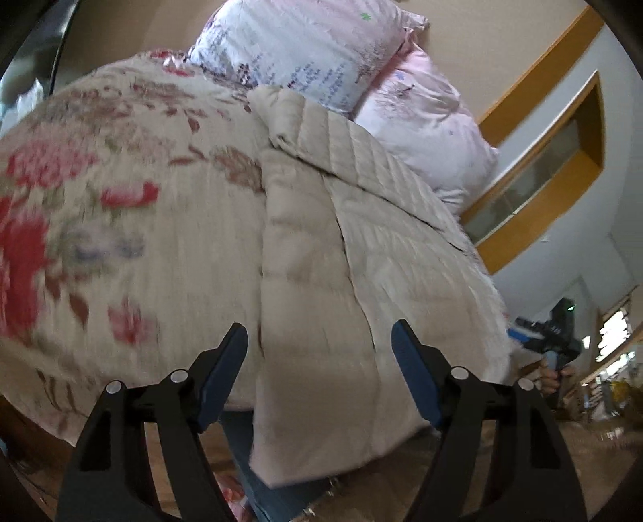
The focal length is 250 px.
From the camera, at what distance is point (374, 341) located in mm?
154

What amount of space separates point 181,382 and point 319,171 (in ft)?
0.806

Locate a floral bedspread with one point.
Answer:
(101, 209)

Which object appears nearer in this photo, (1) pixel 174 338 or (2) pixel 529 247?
(1) pixel 174 338

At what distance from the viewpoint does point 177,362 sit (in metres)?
0.092

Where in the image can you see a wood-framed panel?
(563,133)

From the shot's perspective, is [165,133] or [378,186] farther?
[378,186]

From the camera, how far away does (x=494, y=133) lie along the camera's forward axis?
67.3 centimetres

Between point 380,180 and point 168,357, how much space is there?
32.6cm

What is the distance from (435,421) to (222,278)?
12.8 cm

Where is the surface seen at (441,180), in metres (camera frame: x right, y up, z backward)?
(0.347, 0.233, -0.626)

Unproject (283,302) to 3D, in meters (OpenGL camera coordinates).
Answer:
(-0.020, -0.022, -0.132)

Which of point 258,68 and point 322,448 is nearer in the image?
point 322,448

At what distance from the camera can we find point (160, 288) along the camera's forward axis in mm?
106

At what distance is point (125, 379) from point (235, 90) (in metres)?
0.443

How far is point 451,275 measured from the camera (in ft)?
0.958

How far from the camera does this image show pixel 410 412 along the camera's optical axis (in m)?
0.146

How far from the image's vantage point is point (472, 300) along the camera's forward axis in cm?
29.5

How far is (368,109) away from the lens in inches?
19.37
